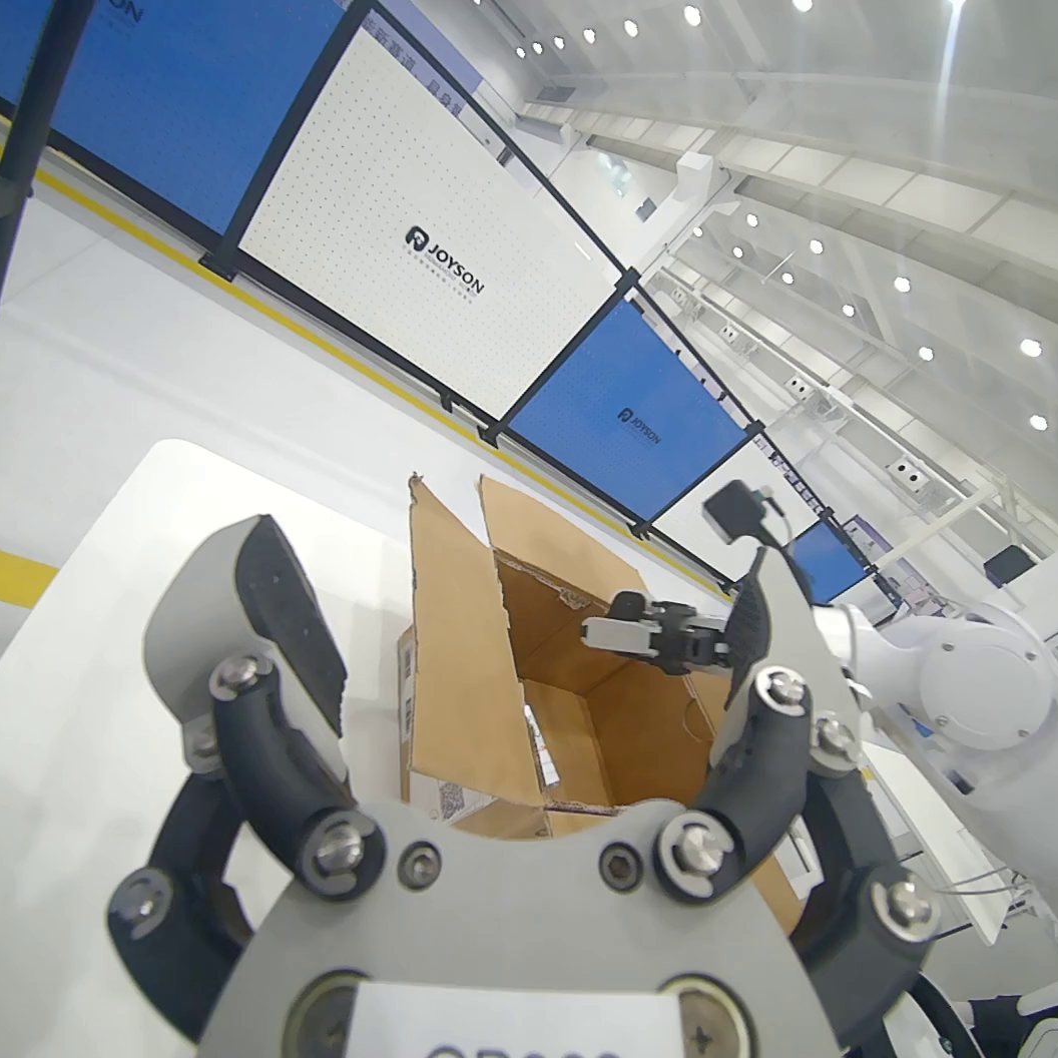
is the blue panel at (x=670, y=462) thinner than 0.4 m across
Answer: no
What's the camera's distance to the code label, in m?
Answer: 0.38 m
which one closer to camera, the blue panel at (x=670, y=462) or the white pegboard panel at (x=349, y=169)?
Answer: the white pegboard panel
What's the as-the-crow-flies distance from the white pegboard panel at (x=349, y=169) to the code label at (x=449, y=801), in m?
Answer: 2.30 m
